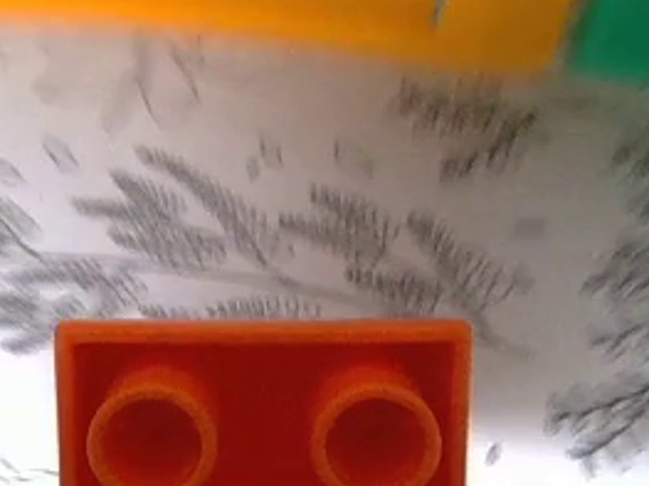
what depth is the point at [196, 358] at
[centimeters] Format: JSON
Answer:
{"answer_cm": 7.9}
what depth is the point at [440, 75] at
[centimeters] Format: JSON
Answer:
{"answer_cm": 15.3}
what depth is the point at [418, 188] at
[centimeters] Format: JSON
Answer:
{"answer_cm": 15.3}
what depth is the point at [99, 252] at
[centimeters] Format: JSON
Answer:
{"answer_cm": 15.6}
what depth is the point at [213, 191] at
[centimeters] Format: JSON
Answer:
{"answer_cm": 15.5}
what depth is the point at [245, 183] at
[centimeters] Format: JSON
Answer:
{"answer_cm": 15.4}
